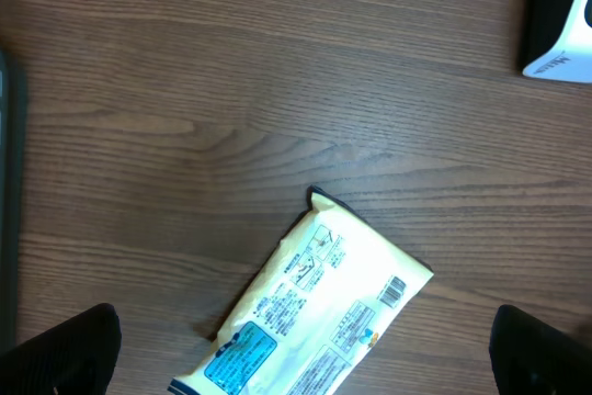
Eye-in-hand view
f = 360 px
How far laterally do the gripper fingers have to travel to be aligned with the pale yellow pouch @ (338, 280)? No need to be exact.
3 centimetres right.
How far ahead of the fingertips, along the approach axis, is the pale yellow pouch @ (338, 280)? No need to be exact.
About 18 centimetres.
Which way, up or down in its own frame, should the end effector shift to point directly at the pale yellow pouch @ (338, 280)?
Down.
